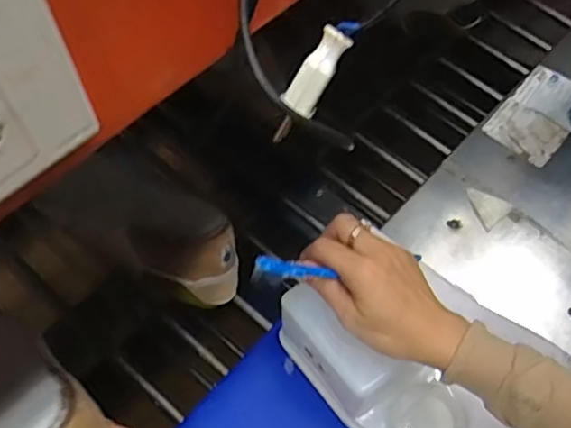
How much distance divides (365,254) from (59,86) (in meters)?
0.281

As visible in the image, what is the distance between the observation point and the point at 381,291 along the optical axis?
0.410m

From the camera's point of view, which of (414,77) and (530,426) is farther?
(414,77)

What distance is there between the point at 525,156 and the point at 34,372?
564 mm

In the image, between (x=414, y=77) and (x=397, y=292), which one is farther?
(x=414, y=77)

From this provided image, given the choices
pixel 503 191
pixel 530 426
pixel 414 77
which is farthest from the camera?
pixel 414 77

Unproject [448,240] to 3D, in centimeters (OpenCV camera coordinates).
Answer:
(17.9, 2.9, 61.7)

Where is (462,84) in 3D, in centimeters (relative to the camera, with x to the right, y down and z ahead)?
(25.1, -18.0, 81.7)

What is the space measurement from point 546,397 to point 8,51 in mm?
378

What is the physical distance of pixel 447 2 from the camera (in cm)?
75.5

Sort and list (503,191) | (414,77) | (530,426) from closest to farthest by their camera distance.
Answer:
1. (530,426)
2. (503,191)
3. (414,77)

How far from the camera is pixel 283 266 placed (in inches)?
15.75

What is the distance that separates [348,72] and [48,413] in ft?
2.068

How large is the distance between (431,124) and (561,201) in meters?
0.239

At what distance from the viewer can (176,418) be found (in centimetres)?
57.0

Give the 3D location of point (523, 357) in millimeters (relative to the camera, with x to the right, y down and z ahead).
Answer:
(177, 106, 408)

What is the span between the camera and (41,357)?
0.475 metres

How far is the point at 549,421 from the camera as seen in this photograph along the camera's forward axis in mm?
385

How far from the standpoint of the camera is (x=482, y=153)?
68.1 centimetres

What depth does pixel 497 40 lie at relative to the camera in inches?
33.69

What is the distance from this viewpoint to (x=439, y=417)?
494 mm

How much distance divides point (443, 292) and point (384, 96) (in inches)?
14.15

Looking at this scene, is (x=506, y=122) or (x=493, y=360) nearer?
(x=493, y=360)
